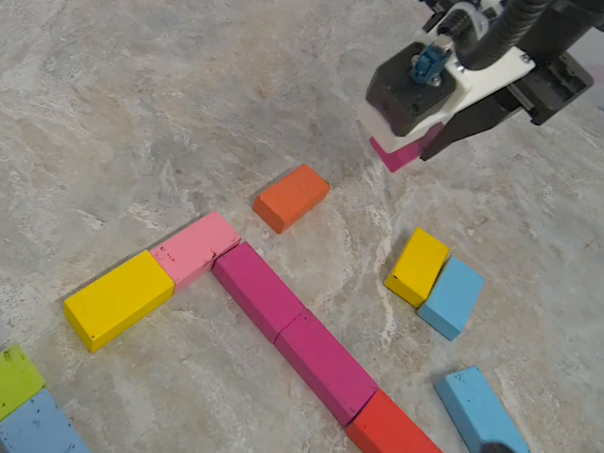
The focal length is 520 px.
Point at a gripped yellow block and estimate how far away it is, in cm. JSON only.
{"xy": [121, 298], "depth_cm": 30.9}
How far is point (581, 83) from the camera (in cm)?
30.2
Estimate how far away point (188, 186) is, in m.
0.399
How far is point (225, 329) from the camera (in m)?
0.327
